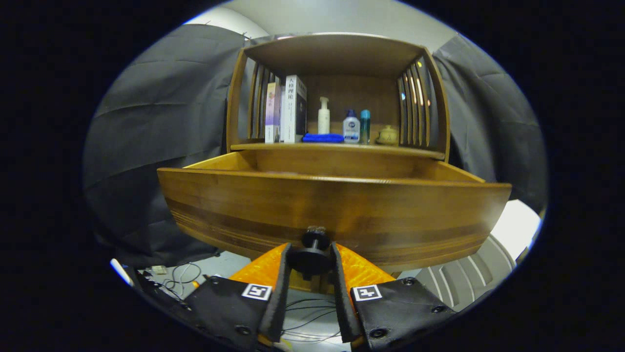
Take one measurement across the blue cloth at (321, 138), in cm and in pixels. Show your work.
Physical size: about 13.5 cm
Endpoints: (302, 138), (343, 138)
Apparent size = 343 - 302 = 41 px
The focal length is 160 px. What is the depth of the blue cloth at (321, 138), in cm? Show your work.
Distance = focal length * physical size / apparent size = 160 * 13.5 / 41 = 52.7 cm
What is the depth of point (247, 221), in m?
0.157
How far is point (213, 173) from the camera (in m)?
0.144
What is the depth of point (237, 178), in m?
0.140
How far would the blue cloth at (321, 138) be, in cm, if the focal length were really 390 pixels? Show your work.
Distance = focal length * physical size / apparent size = 390 * 13.5 / 41 = 128.4 cm
